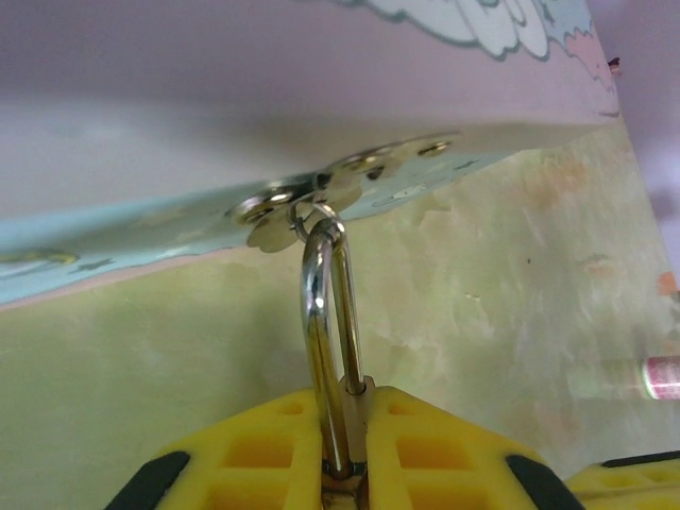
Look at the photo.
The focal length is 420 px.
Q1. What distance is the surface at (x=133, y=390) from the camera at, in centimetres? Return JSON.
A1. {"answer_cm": 8.3}

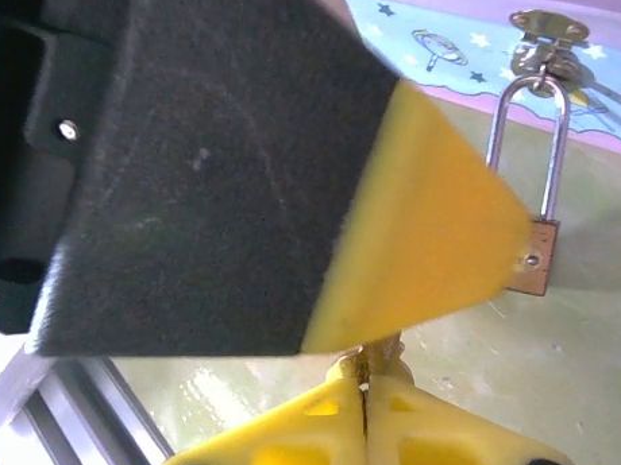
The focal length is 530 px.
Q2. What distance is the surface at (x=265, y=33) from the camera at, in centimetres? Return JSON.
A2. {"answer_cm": 5.6}

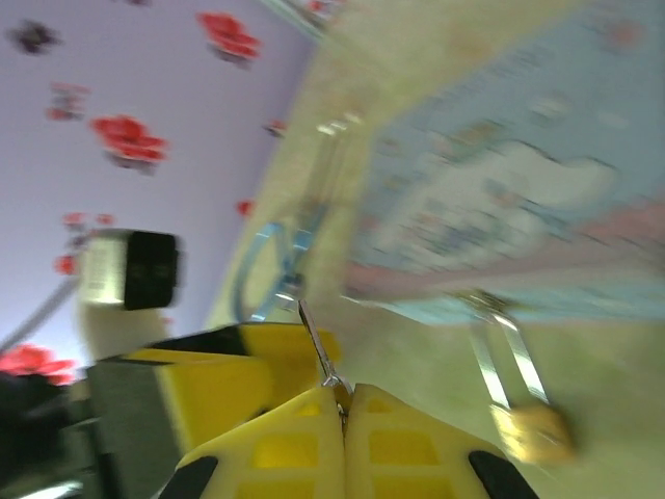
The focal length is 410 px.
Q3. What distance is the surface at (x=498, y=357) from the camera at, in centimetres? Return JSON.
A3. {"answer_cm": 23.3}

